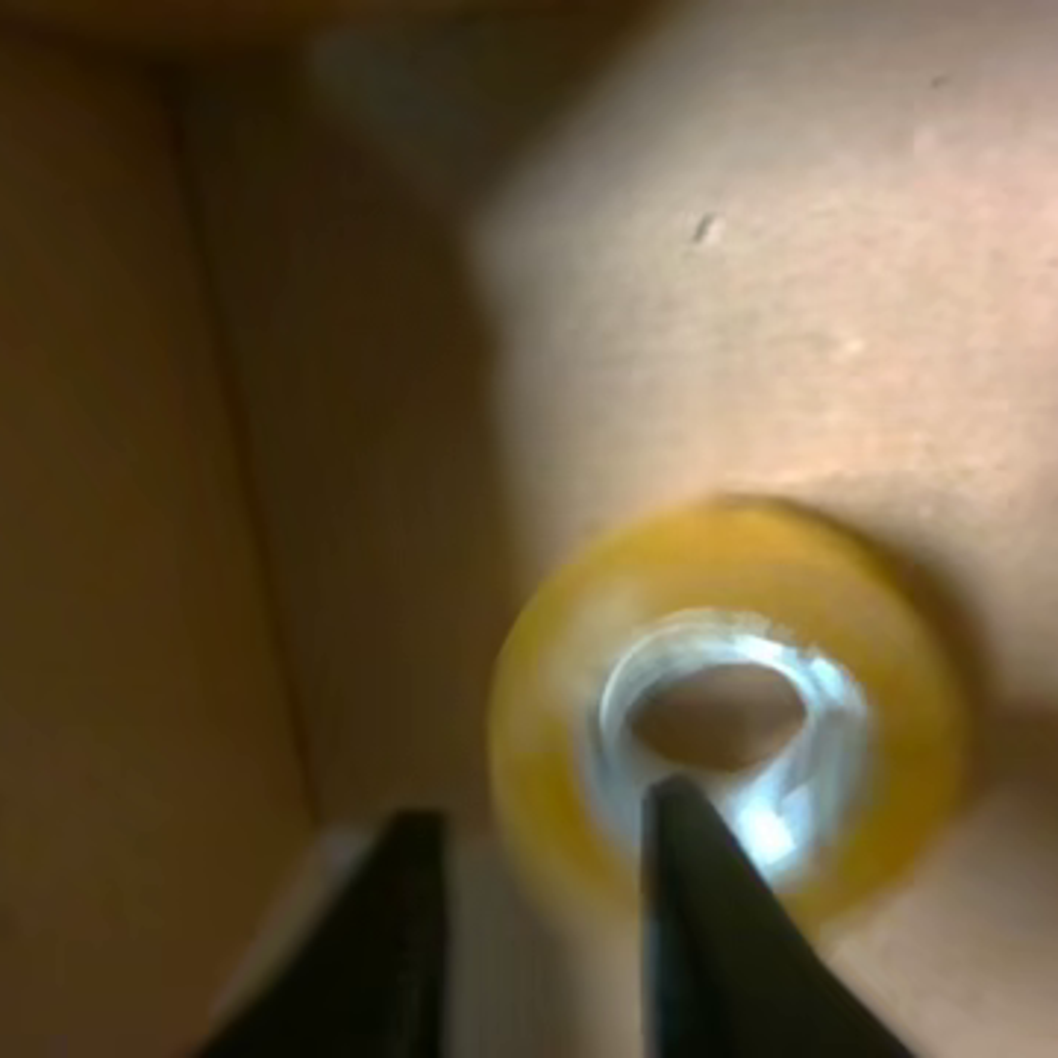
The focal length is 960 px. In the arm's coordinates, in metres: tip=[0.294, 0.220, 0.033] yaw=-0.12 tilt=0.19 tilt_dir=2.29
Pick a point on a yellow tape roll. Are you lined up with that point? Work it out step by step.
Yellow tape roll: at (736, 562)
Spot straight below the gripper: (571, 692)
Gap right in the picture ≈ 0.021 m
Gap up in the picture ≈ 0.020 m
Picture right, in the arm's axes = (cos(yaw), sin(yaw)) = (cos(-0.12), sin(-0.12)) = (0.993, -0.120)
Picture up, in the arm's axes = (-sin(yaw), cos(yaw)) = (0.120, 0.993)
Move = gap right * picture right + gap up * picture up = 0.021 * (0.993, -0.120) + 0.020 * (0.120, 0.993) = (0.023, 0.017) m
Goal = tip + move = (0.294, 0.220) + (0.023, 0.017) = (0.317, 0.237) m
Length of the move = sqrt(0.023^2 + 0.017^2) = 0.029 m
Lined up (within 0.02 m)? 0.029 >= 0.02, so no
